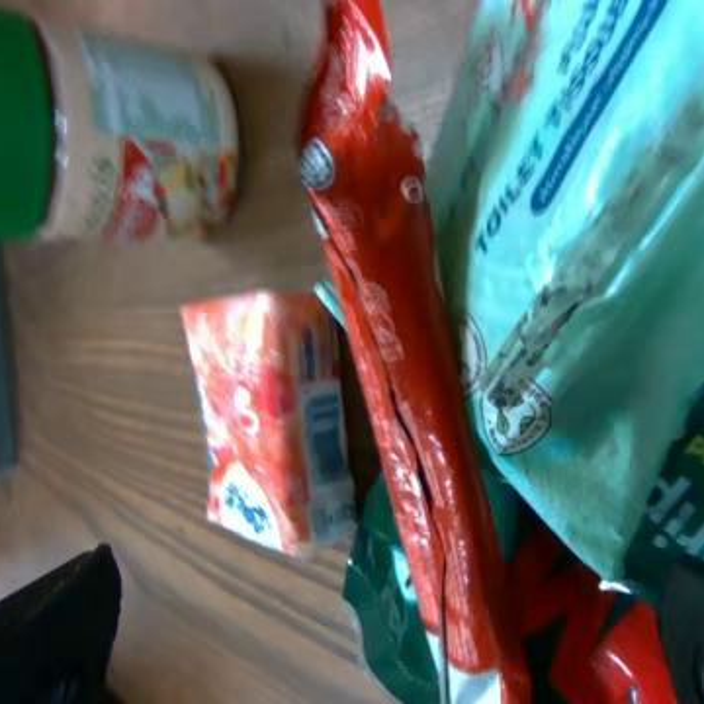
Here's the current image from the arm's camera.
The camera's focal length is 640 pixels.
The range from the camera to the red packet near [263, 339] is seventeen centimetres.
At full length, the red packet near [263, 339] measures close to seven centimetres.
